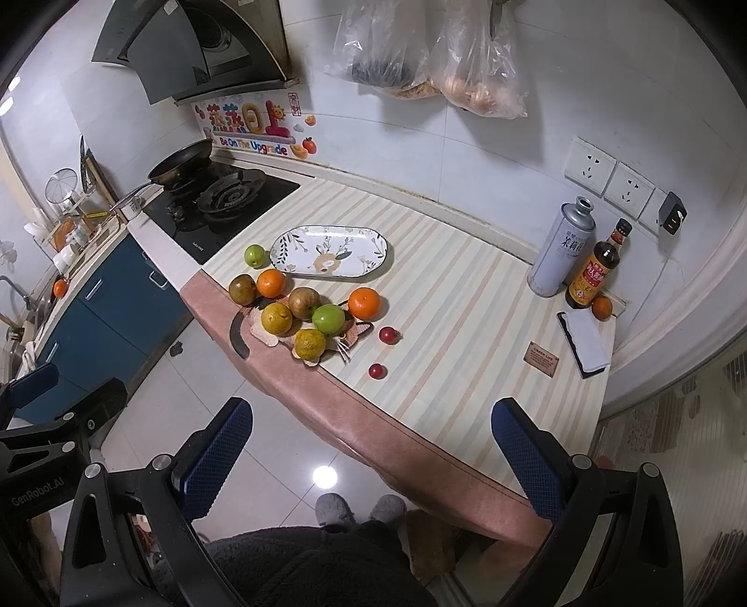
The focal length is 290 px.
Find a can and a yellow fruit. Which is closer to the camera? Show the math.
Can: pixel (572, 230), depth: about 41.0 cm
Yellow fruit: pixel (276, 317), depth: about 51.5 cm
Compare the depths: 41.0 < 51.5
Answer: can
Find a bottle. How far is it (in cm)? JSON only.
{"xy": [605, 257], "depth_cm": 41.4}
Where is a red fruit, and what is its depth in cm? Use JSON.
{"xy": [377, 371], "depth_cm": 48.9}
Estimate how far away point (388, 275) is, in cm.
61.8
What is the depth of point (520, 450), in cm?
8.6
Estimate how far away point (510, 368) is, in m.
0.491
